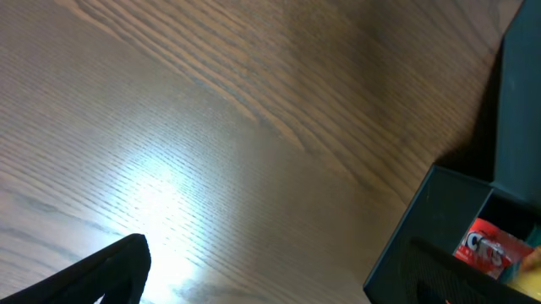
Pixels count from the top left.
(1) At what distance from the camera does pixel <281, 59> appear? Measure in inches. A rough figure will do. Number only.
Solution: 11
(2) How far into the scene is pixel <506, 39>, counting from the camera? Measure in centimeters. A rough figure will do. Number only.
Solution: 31
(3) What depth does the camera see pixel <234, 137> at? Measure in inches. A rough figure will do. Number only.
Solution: 12
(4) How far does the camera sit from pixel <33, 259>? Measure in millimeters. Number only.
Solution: 299
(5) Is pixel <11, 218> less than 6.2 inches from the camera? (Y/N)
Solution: N
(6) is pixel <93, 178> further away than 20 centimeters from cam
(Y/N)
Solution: Y
